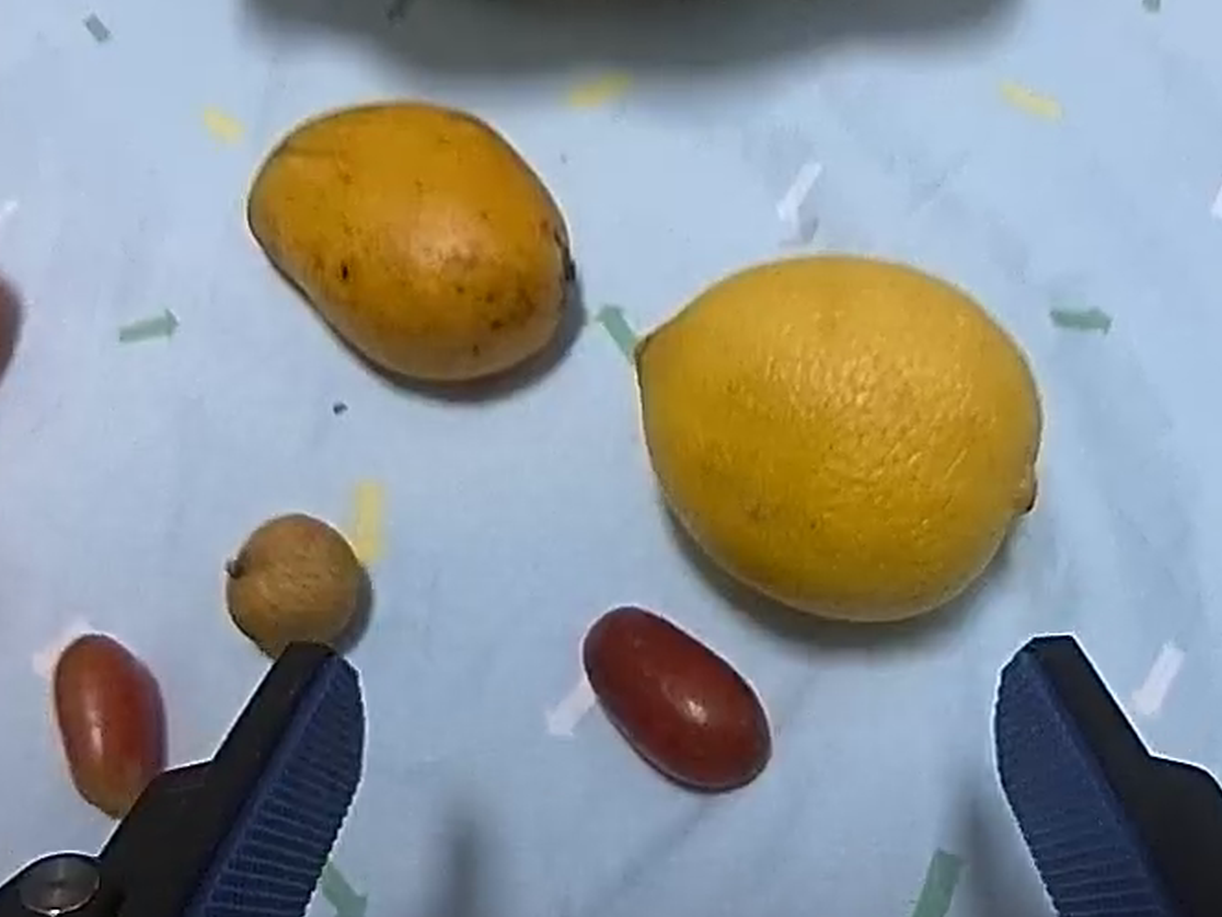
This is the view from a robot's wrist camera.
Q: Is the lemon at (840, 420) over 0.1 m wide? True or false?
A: False
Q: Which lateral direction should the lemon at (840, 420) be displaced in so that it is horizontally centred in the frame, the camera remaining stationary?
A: left
